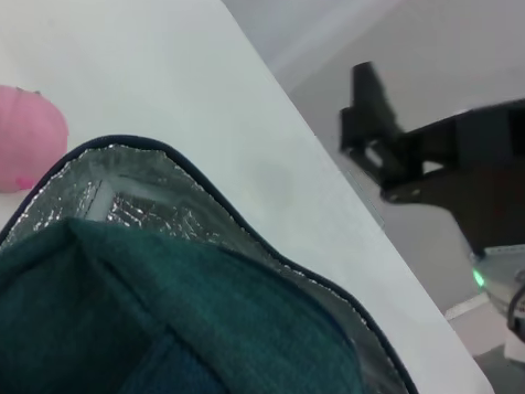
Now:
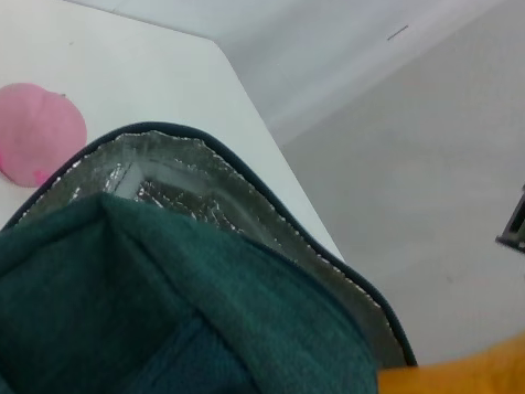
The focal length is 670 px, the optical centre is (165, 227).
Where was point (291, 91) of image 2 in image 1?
[299, 26]
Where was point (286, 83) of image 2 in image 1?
[292, 19]
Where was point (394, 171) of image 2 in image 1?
[415, 96]
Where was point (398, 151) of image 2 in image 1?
[419, 75]
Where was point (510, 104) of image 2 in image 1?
out of view
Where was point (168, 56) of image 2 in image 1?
[157, 18]
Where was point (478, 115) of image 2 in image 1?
[500, 28]
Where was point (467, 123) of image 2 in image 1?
[489, 38]
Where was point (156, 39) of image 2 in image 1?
[142, 0]
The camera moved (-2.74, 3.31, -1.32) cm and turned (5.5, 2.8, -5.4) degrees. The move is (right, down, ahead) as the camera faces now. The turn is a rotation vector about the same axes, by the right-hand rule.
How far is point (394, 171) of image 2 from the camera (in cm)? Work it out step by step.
Same point in image 1: (415, 96)
Lens distortion: small
Corrected for the turn = (415, 96) rotated by (-5.5, -2.8, 5.4) degrees = (383, 185)
Disparity in y = 185 - 171 = 14 px
Pixels from centre = 185 - 227 = -42 px
Depth = (focal length · move down - pixels from centre · move ahead) / disparity = (670 · 3.31 - (-42) · (-1.32)) / 14 = (2217.7 - 55.44) / 14 = 2162.26 / 14 = 154.4 cm
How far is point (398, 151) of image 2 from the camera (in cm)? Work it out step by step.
Same point in image 1: (419, 75)
Lens distortion: small
Corrected for the turn = (419, 75) rotated by (-5.5, -2.8, 5.4) degrees = (388, 165)
Disparity in y = 165 - 151 = 14 px
Pixels from centre = 165 - 227 = -62 px
Depth = (focal length · move down - pixels from centre · move ahead) / disparity = (670 · 3.31 - (-62) · (-1.32)) / 14 = (2217.7 - 81.84) / 14 = 2135.86 / 14 = 152.6 cm
